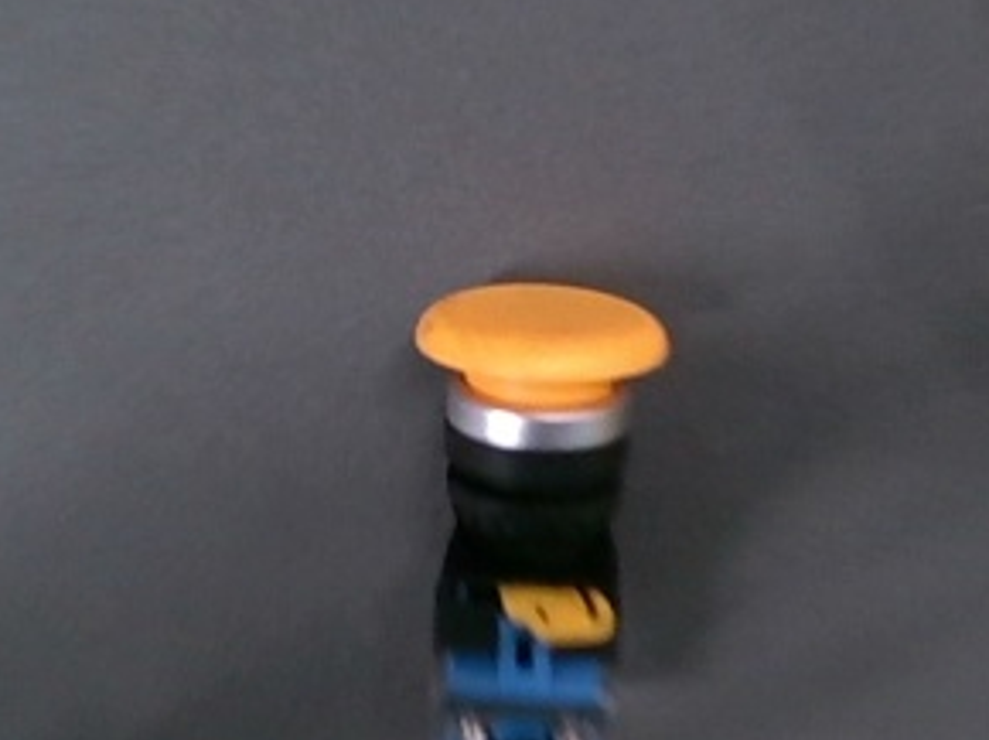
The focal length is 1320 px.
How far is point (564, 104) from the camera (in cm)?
20.9
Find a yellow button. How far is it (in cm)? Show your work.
Pixel: (533, 346)
Edge pixels: (417, 346), (666, 346)
Apparent span = 666 - 417 = 249 px
Real span ≈ 3.7 cm
Depth = focal length × real span / apparent span = 1320 × 3.7 / 249 = 19.6 cm
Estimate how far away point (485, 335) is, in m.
0.191
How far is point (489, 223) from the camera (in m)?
0.216
